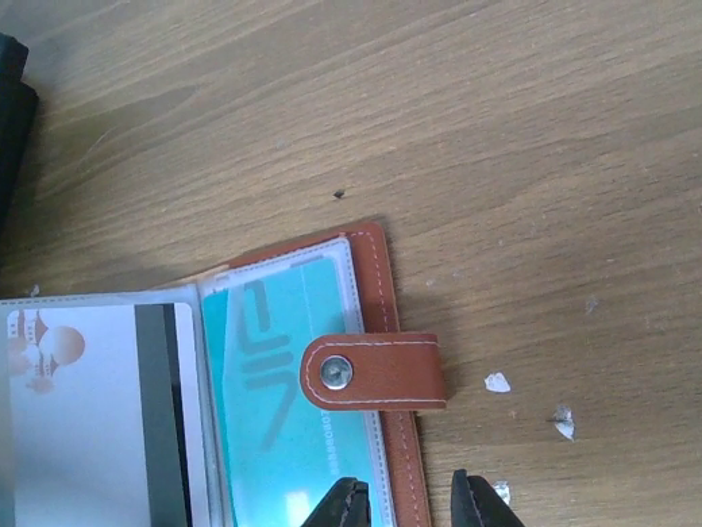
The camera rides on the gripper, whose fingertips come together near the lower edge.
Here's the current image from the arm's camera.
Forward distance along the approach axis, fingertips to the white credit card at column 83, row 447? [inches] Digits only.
2.4
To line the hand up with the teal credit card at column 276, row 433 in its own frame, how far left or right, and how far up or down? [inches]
left: 1.7, down: 1.3
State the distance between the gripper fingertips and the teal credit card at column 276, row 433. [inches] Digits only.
3.3
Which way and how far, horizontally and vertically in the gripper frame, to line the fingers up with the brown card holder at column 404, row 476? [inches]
left: 0.1, down: 1.4
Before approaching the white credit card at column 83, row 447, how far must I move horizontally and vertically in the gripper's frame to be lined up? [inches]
left: 4.1, down: 1.4
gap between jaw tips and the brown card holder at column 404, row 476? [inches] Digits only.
2.4
